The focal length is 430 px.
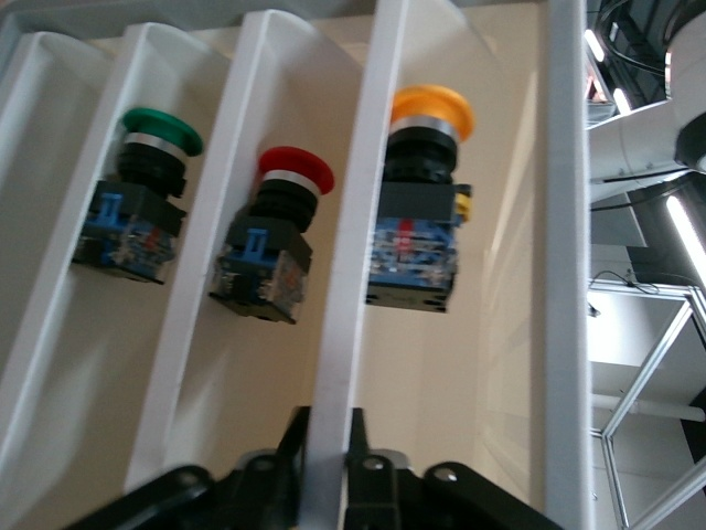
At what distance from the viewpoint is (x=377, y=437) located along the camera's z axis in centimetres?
33.1

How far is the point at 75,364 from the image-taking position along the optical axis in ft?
0.605

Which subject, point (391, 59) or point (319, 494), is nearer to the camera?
point (319, 494)

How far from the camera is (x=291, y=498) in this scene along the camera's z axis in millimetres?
124

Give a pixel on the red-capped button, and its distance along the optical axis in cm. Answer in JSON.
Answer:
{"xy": [275, 251], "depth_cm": 17.9}

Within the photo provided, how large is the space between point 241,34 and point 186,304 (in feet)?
0.410

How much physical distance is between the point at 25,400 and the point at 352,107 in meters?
0.198

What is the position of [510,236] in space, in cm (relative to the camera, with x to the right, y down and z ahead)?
(7.9, -1.7, 21.9)

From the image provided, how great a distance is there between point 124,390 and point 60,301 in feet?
0.183

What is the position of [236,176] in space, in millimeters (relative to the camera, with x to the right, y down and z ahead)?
(-52, -40, 184)

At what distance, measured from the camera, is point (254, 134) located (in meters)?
0.194

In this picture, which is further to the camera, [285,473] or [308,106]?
[308,106]

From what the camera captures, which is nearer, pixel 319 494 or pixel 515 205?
pixel 319 494

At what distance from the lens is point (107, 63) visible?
0.236 meters

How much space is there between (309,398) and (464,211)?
0.142 m

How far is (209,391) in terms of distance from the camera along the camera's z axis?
17.0 cm

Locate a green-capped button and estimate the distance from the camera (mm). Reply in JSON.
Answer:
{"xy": [143, 199], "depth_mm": 187}

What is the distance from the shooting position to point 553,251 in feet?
0.429

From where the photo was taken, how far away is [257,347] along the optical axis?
0.663ft
